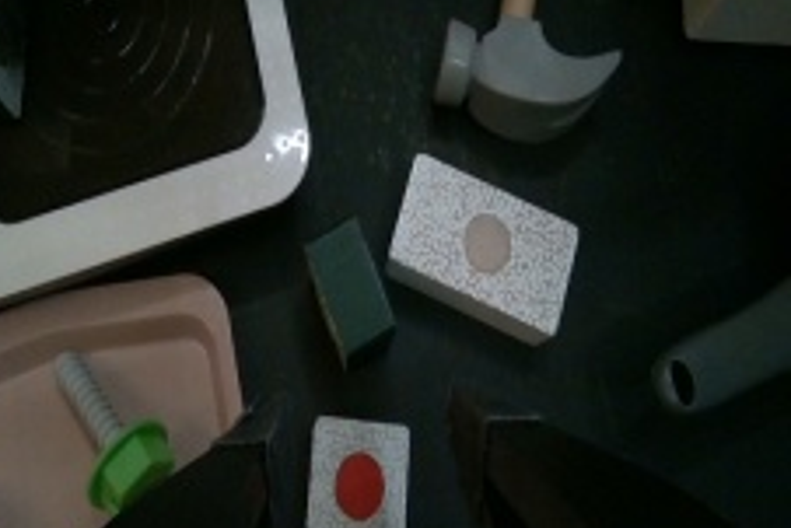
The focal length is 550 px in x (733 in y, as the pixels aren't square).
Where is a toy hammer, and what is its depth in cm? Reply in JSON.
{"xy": [530, 61], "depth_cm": 21.1}
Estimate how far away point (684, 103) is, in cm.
23.5
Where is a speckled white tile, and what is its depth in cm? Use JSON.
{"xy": [488, 246], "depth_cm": 20.4}
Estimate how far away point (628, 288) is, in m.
0.221
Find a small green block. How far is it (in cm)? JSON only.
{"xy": [348, 288], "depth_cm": 19.1}
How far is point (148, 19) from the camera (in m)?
0.204
